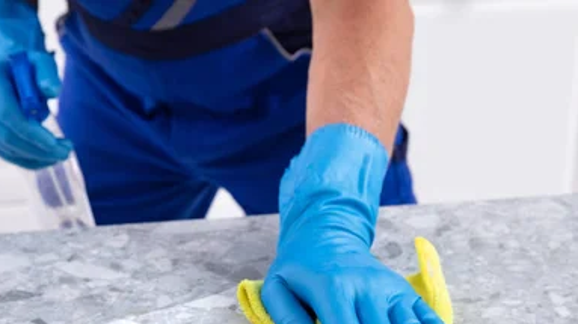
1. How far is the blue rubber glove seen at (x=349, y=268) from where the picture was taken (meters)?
1.09 metres
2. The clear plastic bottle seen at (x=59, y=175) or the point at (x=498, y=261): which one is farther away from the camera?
The clear plastic bottle seen at (x=59, y=175)
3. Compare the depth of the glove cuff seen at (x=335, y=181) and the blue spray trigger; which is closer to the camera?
The glove cuff
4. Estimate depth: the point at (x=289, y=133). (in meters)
1.56 metres
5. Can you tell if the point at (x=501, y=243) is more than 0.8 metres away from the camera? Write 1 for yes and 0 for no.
1
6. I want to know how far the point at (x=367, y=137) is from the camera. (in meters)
1.21 metres
